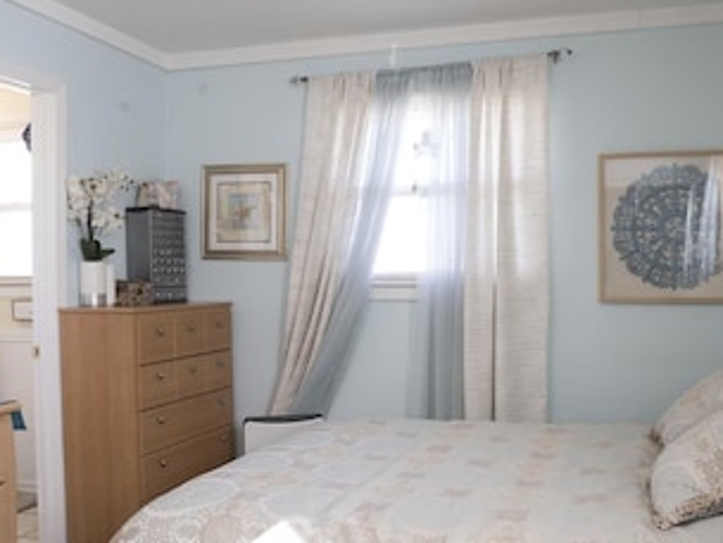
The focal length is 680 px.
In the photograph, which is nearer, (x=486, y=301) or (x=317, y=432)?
(x=317, y=432)

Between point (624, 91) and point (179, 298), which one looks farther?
point (179, 298)

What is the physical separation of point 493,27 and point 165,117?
199 cm

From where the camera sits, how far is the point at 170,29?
380cm

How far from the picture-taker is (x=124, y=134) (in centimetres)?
392

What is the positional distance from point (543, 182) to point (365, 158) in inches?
38.3

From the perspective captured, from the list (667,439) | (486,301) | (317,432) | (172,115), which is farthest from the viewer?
(172,115)

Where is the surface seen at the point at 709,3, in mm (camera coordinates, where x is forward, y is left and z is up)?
(3109, -1659, 1267)

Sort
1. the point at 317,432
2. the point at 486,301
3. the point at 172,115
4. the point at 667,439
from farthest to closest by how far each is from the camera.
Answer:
1. the point at 172,115
2. the point at 486,301
3. the point at 317,432
4. the point at 667,439

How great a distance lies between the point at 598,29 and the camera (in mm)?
3308

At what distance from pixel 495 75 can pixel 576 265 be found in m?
1.06

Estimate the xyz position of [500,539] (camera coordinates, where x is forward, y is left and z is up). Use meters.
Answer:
(1.63, -0.35, -0.67)

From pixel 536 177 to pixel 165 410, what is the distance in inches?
85.9

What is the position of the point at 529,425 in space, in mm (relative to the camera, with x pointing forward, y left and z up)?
(2920, -752, -685)

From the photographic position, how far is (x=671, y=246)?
10.4 ft

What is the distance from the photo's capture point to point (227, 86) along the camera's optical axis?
410 centimetres

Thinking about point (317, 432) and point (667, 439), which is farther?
point (317, 432)

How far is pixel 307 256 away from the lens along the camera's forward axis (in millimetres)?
3805

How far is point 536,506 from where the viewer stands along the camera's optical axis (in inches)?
71.3

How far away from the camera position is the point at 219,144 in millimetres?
4114

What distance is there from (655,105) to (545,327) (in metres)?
1.22

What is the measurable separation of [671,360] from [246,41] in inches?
112

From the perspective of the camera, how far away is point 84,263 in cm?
353
